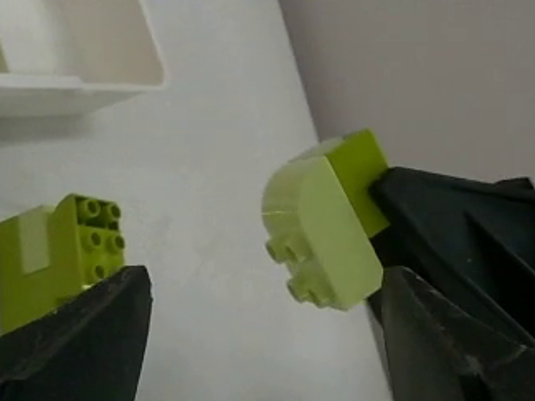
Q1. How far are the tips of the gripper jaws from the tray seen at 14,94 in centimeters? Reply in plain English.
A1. My estimate: 20.8 centimetres.

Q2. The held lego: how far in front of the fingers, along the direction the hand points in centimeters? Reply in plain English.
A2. 4.2 centimetres.

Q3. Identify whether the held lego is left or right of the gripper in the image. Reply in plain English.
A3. For the held lego, it's right.

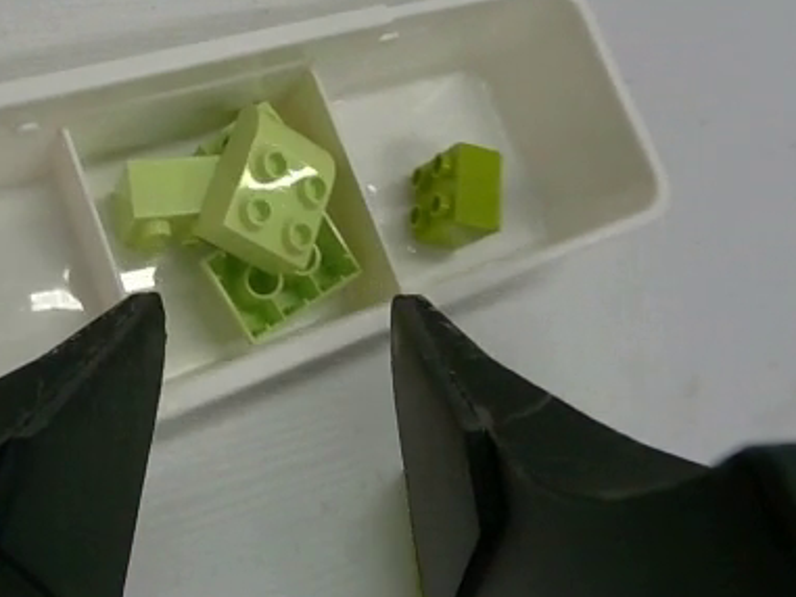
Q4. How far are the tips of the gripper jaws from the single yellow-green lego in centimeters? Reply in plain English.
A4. My estimate: 15.9 centimetres.

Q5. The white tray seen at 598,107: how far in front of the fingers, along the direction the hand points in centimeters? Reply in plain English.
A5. 14.9 centimetres.

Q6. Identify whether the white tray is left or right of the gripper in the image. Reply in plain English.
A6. For the white tray, it's right.

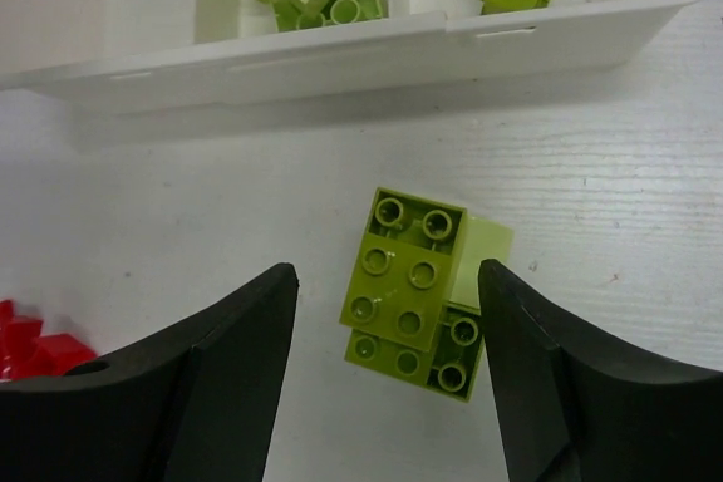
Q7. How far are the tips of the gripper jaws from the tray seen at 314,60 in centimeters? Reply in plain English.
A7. My estimate: 8.8 centimetres.

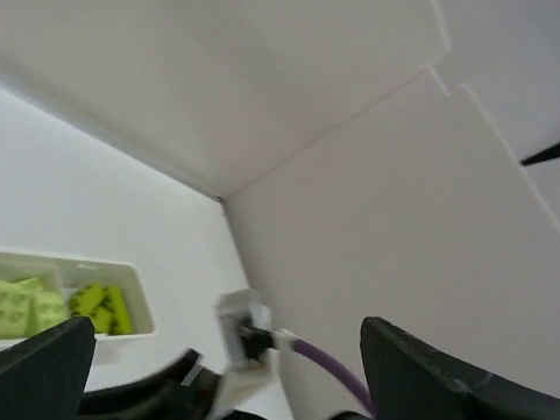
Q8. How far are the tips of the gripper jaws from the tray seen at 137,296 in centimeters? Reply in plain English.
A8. My estimate: 43.0 centimetres.

